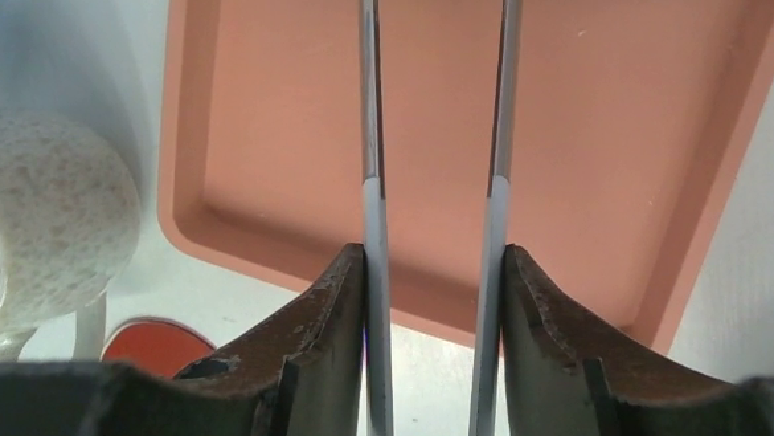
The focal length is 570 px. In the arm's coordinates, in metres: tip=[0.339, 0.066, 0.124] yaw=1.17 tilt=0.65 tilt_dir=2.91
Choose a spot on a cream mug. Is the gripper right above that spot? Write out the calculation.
Cream mug: at (8, 200)
Going straight down, the gripper lands at: (469, 170)
Gap right in the image ≈ -0.164 m
Gap up in the image ≈ -0.001 m
Image right, in the arm's axes = (cos(yaw), sin(yaw)) = (cos(1.17), sin(1.17)) = (0.390, 0.921)
Image up, in the arm's axes = (-sin(yaw), cos(yaw)) = (-0.921, 0.390)
Move = gap right * image right + gap up * image up = -0.164 * (0.390, 0.921) + (-0.001) * (-0.921, 0.390) = (-0.063, -0.151) m
New position = tip + move = (0.339, 0.066) + (-0.063, -0.151) = (0.276, -0.085) m
Distance to move = sqrt((-0.063)^2 + (-0.151)^2) = 0.164 m
Lined up (within 0.02 m)? 0.164 >= 0.02, so no
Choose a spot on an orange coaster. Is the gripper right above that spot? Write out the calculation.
Orange coaster: at (156, 343)
Going straight down, the gripper lands at: (469, 170)
Gap right in the image ≈ -0.168 m
Gap up in the image ≈ -0.103 m
Image right, in the arm's axes = (cos(yaw), sin(yaw)) = (cos(1.17), sin(1.17)) = (0.390, 0.921)
Image up, in the arm's axes = (-sin(yaw), cos(yaw)) = (-0.921, 0.390)
Move = gap right * image right + gap up * image up = -0.168 * (0.390, 0.921) + (-0.103) * (-0.921, 0.390) = (0.029, -0.195) m
New position = tip + move = (0.339, 0.066) + (0.029, -0.195) = (0.368, -0.129) m
Distance to move = sqrt(0.029^2 + (-0.195)^2) = 0.197 m
Lined up (within 0.02 m)? 0.197 >= 0.02, so no
